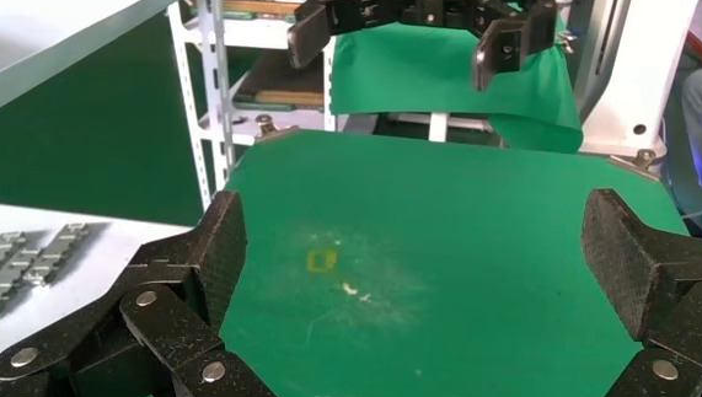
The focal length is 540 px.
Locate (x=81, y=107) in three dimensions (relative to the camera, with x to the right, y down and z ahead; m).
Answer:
(-1.187, -0.405, 2.390)

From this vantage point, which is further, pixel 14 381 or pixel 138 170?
pixel 138 170

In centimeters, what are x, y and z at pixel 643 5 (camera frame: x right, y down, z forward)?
(85.8, -56.6, 149.5)

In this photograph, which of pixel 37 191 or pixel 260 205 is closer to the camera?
pixel 260 205

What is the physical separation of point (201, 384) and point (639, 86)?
181.0cm

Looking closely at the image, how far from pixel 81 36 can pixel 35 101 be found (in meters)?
2.395

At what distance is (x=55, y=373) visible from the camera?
0.096 m

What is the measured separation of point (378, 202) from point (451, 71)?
0.706 m

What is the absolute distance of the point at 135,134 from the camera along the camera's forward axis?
2.220m

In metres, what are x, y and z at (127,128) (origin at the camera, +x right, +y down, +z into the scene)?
(-0.928, -0.294, 2.252)

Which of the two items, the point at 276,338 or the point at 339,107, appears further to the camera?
the point at 339,107

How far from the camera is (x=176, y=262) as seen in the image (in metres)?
0.124

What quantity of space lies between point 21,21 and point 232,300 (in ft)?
0.961

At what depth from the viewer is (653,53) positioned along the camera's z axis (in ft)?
5.067

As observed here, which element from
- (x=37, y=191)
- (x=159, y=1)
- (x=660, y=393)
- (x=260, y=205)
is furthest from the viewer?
(x=37, y=191)

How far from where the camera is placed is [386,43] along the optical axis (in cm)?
123.4

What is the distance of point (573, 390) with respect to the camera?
0.456 m

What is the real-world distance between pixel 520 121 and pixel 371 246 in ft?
2.730

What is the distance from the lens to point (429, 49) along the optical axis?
1237 millimetres

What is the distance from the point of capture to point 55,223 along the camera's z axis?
0.763 meters

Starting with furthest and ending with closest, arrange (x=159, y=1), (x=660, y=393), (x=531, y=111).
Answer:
(x=531, y=111) → (x=159, y=1) → (x=660, y=393)

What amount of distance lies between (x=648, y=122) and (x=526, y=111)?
2.170ft

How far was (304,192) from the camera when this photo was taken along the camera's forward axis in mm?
663
